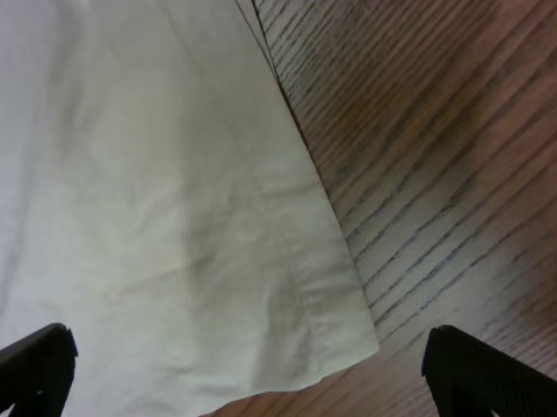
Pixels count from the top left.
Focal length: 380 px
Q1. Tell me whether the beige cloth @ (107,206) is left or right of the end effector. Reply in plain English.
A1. To reach the beige cloth @ (107,206), the hand has to go left.

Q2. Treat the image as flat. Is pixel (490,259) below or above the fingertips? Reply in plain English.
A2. In the image, pixel (490,259) is above the fingertips.

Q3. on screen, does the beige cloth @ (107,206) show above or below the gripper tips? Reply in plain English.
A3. The beige cloth @ (107,206) appears above the gripper tips in the image.

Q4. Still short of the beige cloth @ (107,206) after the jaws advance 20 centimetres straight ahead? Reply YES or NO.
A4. NO

